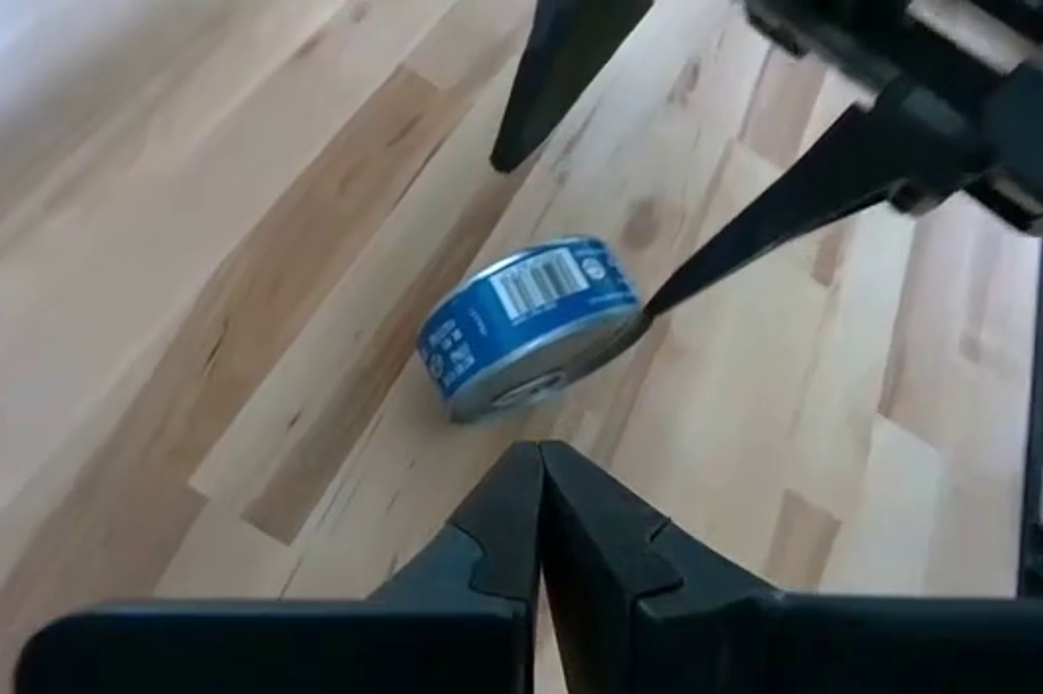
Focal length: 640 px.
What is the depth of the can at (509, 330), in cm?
22.1
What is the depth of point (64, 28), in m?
0.287
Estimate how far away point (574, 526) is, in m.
0.077
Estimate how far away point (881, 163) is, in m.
0.149
